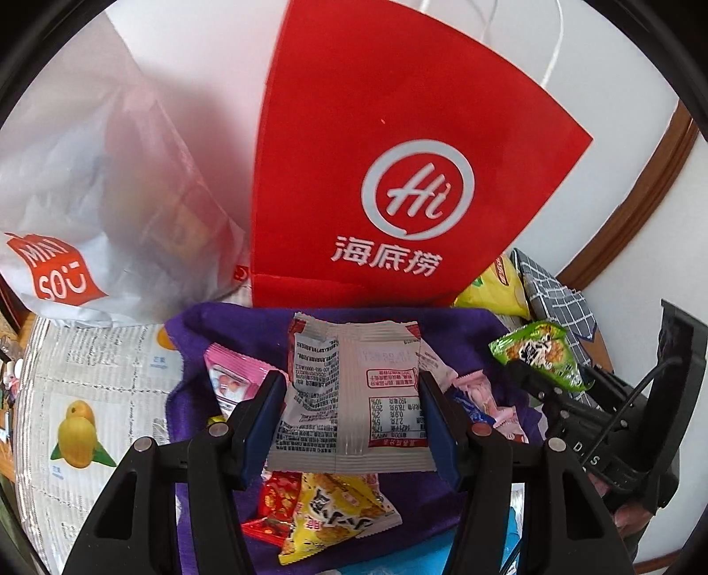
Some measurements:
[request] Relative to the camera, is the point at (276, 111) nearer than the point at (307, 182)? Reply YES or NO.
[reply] YES
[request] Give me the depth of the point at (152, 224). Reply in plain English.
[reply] About 13.6 cm from the camera.
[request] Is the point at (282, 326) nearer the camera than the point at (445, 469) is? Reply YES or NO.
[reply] NO
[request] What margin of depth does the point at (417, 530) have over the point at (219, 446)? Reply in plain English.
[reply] The gap is 9.6 cm.
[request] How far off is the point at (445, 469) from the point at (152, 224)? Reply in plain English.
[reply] Roughly 20.0 cm in a straight line.
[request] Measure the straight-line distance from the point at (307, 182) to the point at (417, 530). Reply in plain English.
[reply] roughly 27.5 cm
